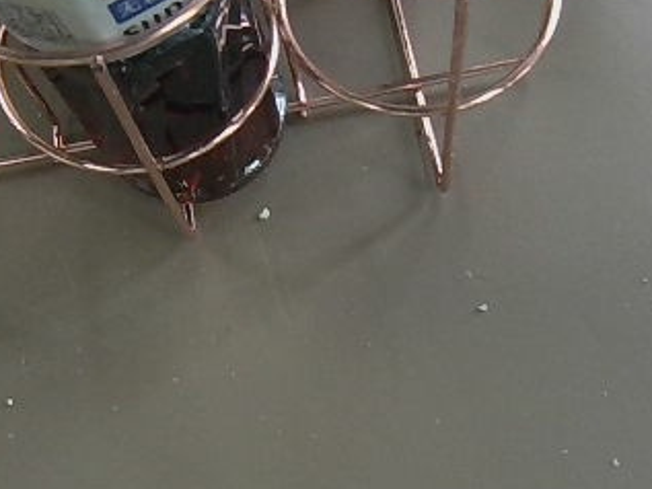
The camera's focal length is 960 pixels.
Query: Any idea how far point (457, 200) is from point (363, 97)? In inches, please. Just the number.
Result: 1.9
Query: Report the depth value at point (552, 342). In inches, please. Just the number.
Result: 12.2
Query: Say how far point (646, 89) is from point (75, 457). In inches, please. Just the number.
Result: 9.2
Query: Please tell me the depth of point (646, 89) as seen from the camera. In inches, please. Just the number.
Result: 13.5
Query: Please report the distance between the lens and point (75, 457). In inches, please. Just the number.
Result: 12.1
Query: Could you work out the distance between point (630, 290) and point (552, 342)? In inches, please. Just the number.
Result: 1.3
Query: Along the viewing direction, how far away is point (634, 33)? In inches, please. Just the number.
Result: 13.8
